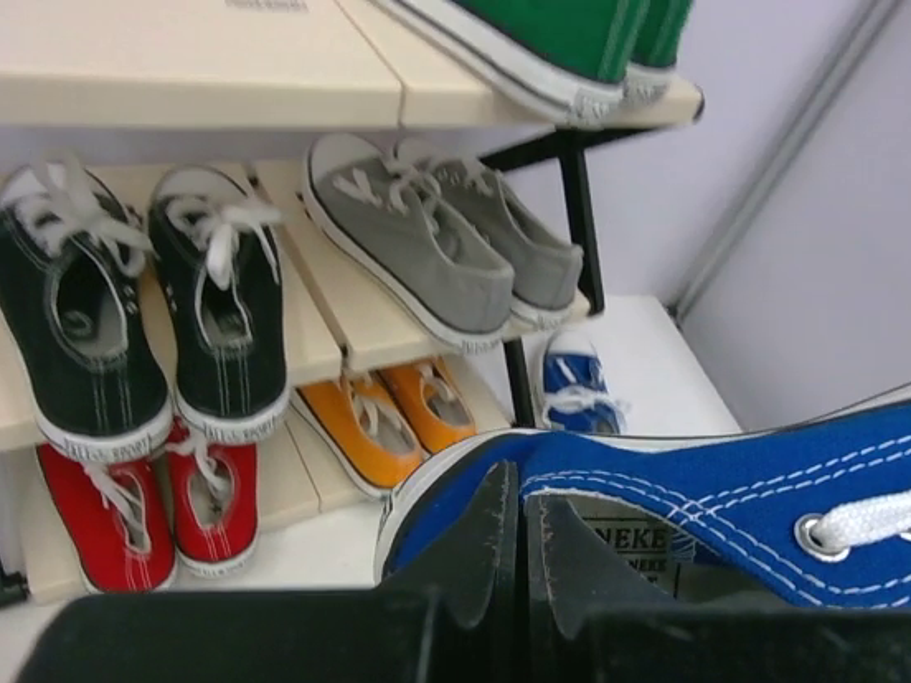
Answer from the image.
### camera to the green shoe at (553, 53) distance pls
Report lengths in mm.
327

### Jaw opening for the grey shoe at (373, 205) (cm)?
8

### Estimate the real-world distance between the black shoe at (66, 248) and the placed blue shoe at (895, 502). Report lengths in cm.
41

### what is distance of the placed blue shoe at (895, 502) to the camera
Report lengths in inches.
5

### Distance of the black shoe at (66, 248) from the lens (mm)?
349

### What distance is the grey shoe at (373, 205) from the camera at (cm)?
50

